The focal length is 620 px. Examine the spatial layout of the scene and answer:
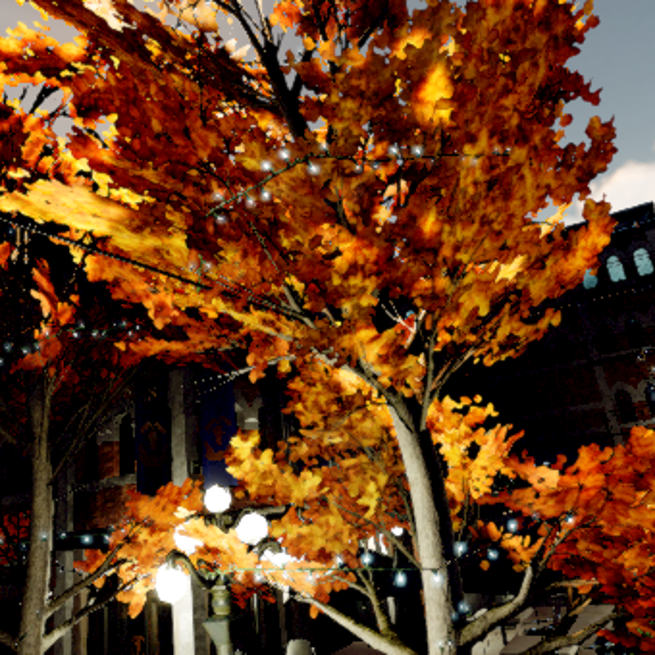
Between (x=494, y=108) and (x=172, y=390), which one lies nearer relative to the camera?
(x=494, y=108)

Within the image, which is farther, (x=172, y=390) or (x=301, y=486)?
(x=172, y=390)

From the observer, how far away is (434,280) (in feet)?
13.7

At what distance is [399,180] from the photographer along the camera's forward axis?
4465mm

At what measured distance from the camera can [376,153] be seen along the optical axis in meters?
4.66

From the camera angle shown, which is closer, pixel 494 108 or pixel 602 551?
pixel 494 108

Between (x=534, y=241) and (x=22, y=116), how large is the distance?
763 centimetres

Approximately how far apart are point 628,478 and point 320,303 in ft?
6.61

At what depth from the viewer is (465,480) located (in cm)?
558

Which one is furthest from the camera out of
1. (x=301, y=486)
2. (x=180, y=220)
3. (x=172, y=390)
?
(x=172, y=390)

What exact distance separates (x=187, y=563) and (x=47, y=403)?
3.53 m

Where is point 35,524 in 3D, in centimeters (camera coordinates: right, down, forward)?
(-372, 248, 802)

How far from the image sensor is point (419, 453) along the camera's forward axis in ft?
15.8

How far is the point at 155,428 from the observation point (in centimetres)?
1044

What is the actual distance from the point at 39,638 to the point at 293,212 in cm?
669

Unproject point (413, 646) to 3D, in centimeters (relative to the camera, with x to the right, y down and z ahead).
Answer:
(121, 447, 918)

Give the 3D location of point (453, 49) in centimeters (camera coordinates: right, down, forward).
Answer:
(93, -207, 441)

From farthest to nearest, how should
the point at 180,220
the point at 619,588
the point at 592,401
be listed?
the point at 592,401
the point at 180,220
the point at 619,588

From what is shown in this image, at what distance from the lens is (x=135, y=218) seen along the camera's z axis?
4406mm

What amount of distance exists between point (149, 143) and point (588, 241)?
3.18 metres

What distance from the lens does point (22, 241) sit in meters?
8.62

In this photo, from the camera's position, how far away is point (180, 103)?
3.61 metres

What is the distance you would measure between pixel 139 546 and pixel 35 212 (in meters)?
5.26
